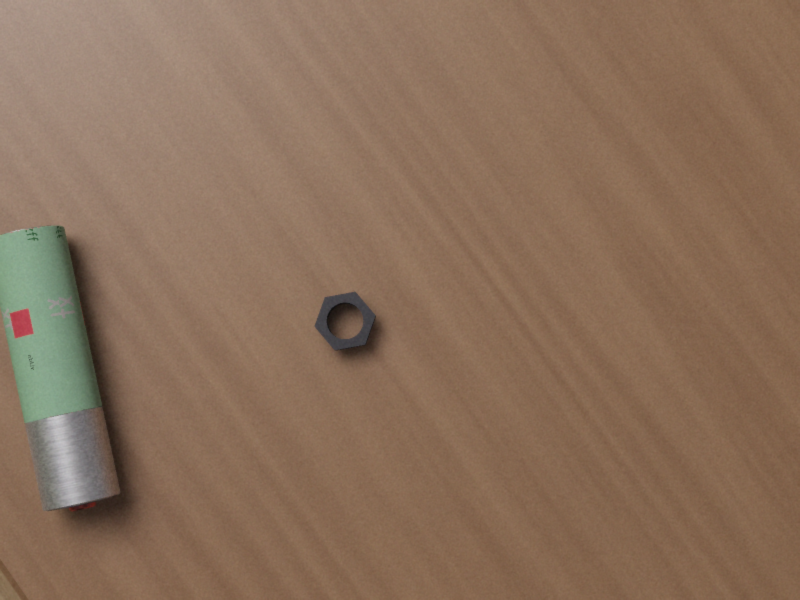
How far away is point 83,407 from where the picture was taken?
37.2cm

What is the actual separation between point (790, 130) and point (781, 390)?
0.063 metres

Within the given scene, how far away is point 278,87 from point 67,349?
0.081m

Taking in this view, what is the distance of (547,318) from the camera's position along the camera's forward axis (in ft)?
1.275

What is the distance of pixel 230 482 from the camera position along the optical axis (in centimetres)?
38.7

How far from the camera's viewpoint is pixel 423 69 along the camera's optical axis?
1.285 ft

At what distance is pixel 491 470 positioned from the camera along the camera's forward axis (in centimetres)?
38.7

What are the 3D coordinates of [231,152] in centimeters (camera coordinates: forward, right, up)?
(39.1, -4.1, 3.6)

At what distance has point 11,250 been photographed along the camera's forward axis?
1.220 feet

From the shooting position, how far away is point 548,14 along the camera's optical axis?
0.392 m

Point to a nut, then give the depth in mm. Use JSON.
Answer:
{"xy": [325, 314], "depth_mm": 382}

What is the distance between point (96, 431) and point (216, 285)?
0.046 meters

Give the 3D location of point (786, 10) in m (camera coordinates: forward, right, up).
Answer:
(0.392, 0.094, 0.070)

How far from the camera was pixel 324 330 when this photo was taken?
0.382 meters
